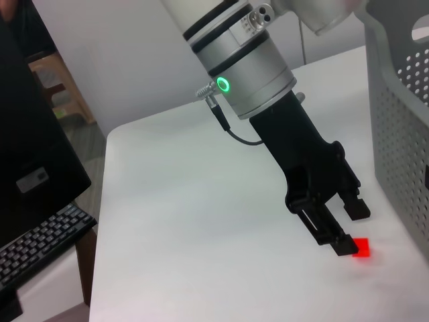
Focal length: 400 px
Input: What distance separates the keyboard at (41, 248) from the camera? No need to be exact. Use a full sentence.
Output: The distance from the camera to the keyboard at (41, 248) is 78 cm.
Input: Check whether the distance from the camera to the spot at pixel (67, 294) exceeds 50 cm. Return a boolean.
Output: true
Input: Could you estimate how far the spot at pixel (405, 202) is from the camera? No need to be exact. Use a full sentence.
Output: The range from the camera to the spot at pixel (405, 202) is 36 cm.
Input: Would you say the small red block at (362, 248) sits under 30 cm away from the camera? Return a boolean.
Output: false
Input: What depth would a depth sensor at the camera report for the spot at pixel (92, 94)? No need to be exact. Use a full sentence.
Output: The distance between the lens and the spot at pixel (92, 94) is 71 cm.
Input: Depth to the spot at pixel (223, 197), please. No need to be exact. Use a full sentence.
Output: The camera is separated from the spot at pixel (223, 197) by 49 cm.
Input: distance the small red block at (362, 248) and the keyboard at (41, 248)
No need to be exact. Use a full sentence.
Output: The vector from the small red block at (362, 248) to the keyboard at (41, 248) has a length of 62 cm.
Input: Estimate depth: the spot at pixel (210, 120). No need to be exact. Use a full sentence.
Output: Relative to the camera, the spot at pixel (210, 120) sits at a depth of 63 cm.
